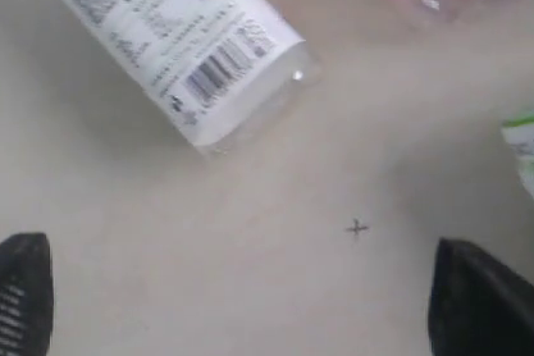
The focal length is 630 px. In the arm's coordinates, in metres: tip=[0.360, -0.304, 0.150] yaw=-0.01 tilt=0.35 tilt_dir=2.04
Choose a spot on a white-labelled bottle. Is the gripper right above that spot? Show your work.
White-labelled bottle: pixel (209, 49)
Going straight down, the gripper lands at: (307, 165)
Gap right in the image ≈ -0.032 m
Gap up in the image ≈ 0.050 m
Image right, in the arm's axes = (cos(yaw), sin(yaw)) = (cos(-0.01), sin(-0.01)) = (1.000, -0.010)
Image up, in the arm's axes = (-sin(yaw), cos(yaw)) = (0.010, 1.000)
Move = gap right * image right + gap up * image up = -0.032 * (1.000, -0.010) + 0.050 * (0.010, 1.000) = (-0.032, 0.050) m
Goal = tip + move = (0.360, -0.304) + (-0.032, 0.050) = (0.328, -0.254) m
Length of the move = sqrt((-0.032)^2 + 0.050^2) = 0.059 m
Lined up (within 0.02 m)? 0.059 >= 0.02, so no
